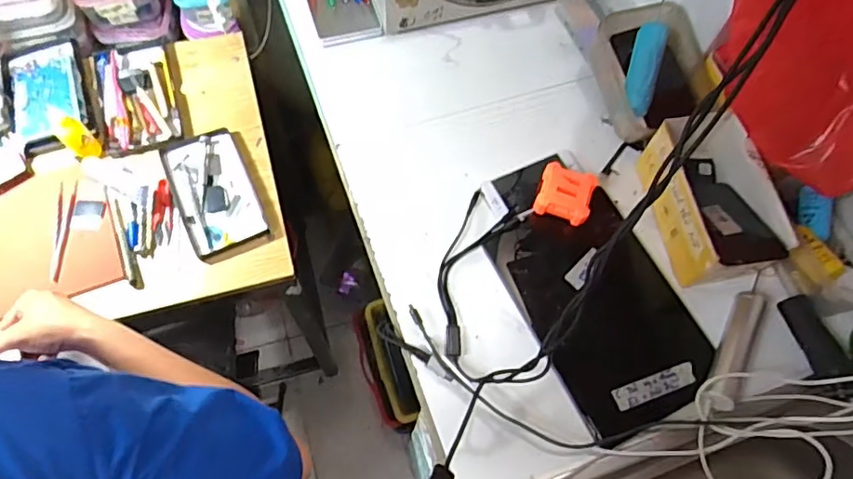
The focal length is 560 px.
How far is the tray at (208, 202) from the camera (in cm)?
80.1
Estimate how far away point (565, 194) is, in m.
0.685
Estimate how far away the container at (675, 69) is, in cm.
73.2
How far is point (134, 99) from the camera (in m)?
0.823
